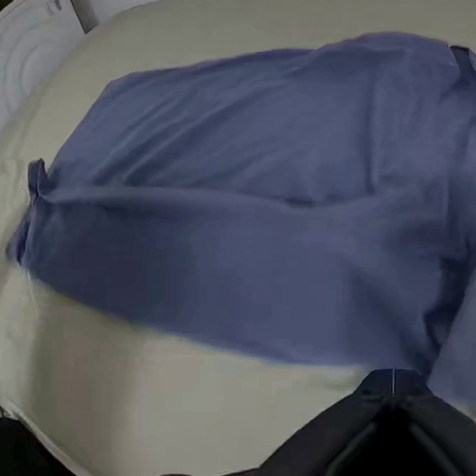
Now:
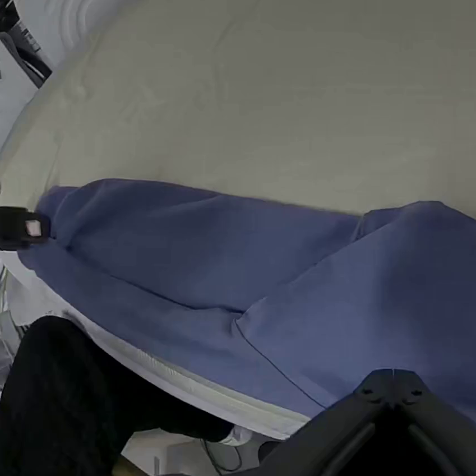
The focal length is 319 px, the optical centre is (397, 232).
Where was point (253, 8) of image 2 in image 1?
[173, 70]
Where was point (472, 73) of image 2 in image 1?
[408, 135]
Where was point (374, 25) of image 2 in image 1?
[295, 83]
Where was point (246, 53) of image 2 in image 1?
[158, 128]
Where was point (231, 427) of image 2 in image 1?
out of view
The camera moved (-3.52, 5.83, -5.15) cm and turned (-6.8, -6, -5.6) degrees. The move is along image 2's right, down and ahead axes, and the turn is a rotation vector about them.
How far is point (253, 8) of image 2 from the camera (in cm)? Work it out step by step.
Match in image 1: (173, 70)
Lens distortion: too large to triangulate
Depth by eye ≈ 43.6 cm
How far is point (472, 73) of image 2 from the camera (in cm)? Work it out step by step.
Match in image 1: (408, 135)
Lens distortion: too large to triangulate
Depth by eye ≈ 33.5 cm
